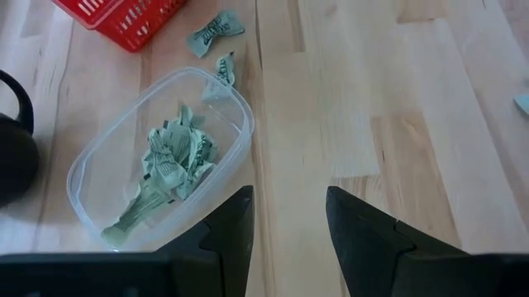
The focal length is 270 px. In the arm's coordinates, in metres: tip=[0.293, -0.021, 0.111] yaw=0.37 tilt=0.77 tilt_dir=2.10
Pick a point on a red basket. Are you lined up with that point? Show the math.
Red basket: pixel (127, 20)
Where the gripper would land, going straight down: (302, 230)
Error right in the picture ~ -0.157 m
Error up in the picture ~ 0.196 m
Picture right, in the arm's axes = (cos(yaw), sin(yaw)) = (cos(0.37), sin(0.37)) = (0.932, 0.362)
Picture up, in the arm's axes = (-sin(yaw), cos(yaw)) = (-0.362, 0.932)
Move = error right * picture right + error up * picture up = -0.157 * (0.932, 0.362) + 0.196 * (-0.362, 0.932) = (-0.217, 0.126) m
Goal = tip + move = (0.293, -0.021) + (-0.217, 0.126) = (0.076, 0.105) m
Length of the move = sqrt((-0.217)**2 + 0.126**2) = 0.251 m
Lined up (within 0.02 m)? 0.251 >= 0.02, so no
